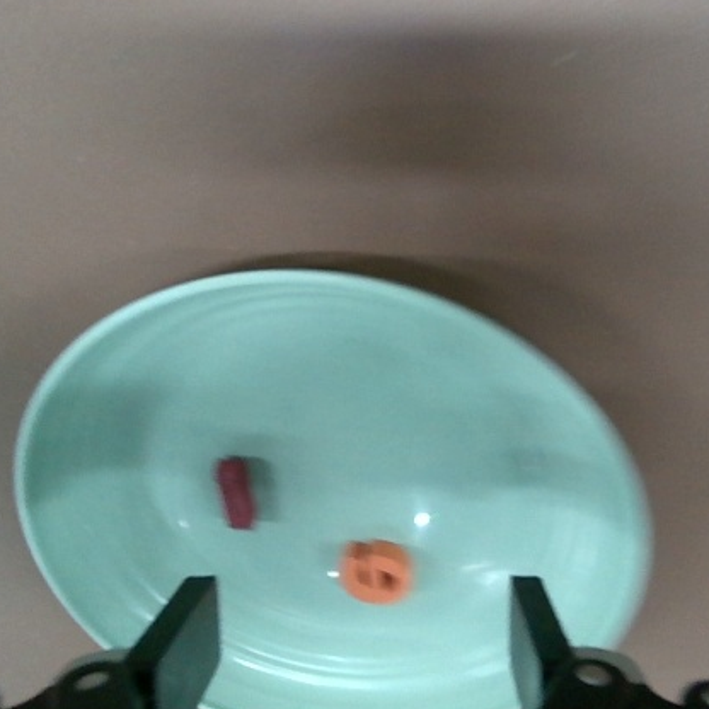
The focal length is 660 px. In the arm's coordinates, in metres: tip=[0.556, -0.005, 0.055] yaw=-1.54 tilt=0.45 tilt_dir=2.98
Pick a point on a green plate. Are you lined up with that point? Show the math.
Green plate: at (394, 418)
Where the gripper would land: (389, 458)
Offset right in the image ≈ 0.002 m
Offset up in the image ≈ 0.016 m
Image right, in the arm's axes = (cos(yaw), sin(yaw)) = (cos(-1.54), sin(-1.54)) = (0.031, -1.000)
Image up, in the arm's axes = (-sin(yaw), cos(yaw)) = (1.000, 0.031)
Move = offset right × image right + offset up × image up = 0.002 × (0.031, -1.000) + 0.016 × (1.000, 0.031) = (0.016, -0.002) m
Target = tip + move = (0.556, -0.005) + (0.016, -0.002) = (0.572, -0.007) m
Distance to move = √(0.016² + (-0.002)²) = 0.016 m
Lined up (within 0.02 m)? 0.016 < 0.02, so yes
